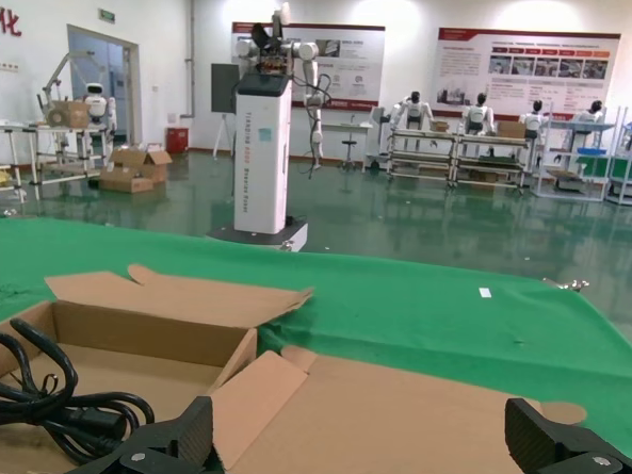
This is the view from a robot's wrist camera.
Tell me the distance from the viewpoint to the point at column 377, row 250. About 340 centimetres from the camera.
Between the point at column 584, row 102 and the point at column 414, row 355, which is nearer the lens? The point at column 414, row 355, by the look of it.
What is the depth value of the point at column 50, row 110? Estimated at 470 centimetres.
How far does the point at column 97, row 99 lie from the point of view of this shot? Its depth is about 512 centimetres.
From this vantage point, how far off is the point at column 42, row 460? I'd estimate 34 centimetres.
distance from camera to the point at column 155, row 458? I'd estimate 11 centimetres.
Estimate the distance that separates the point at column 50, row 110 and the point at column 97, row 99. My estimate is 58 centimetres.
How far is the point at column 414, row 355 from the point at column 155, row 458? Roughly 44 centimetres.
